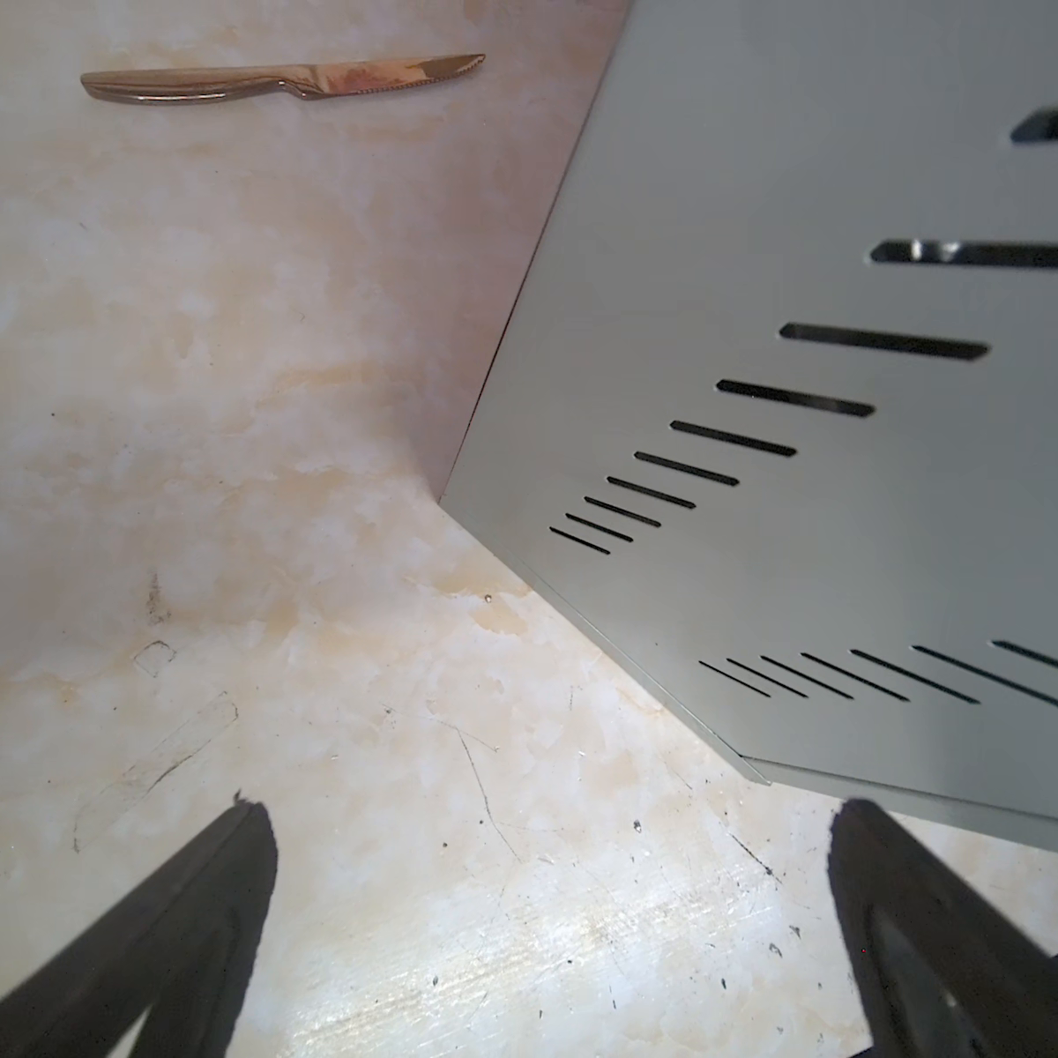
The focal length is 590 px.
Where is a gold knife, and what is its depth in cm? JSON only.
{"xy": [333, 78], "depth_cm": 33.5}
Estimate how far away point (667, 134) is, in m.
0.09
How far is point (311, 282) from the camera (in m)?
0.31
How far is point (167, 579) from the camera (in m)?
0.26
